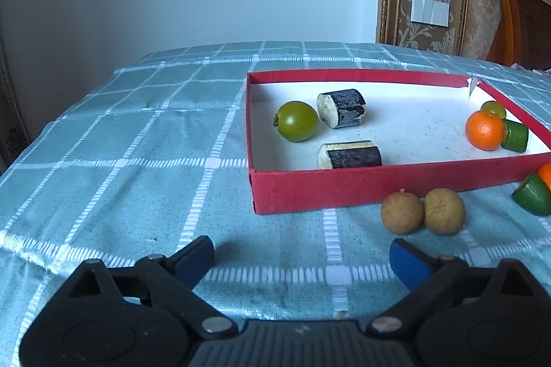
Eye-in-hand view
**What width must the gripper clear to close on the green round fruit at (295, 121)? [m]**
0.034 metres

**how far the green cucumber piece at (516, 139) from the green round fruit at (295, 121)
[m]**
0.224 metres

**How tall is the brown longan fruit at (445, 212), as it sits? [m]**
0.026 metres

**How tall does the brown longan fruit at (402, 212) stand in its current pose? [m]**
0.022 metres

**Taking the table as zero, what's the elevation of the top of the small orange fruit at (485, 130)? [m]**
0.034 metres

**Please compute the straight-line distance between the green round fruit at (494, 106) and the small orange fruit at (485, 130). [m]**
0.072 metres

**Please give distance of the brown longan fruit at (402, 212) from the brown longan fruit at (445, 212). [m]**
0.027 metres

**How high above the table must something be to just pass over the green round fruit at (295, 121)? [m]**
0.035 metres

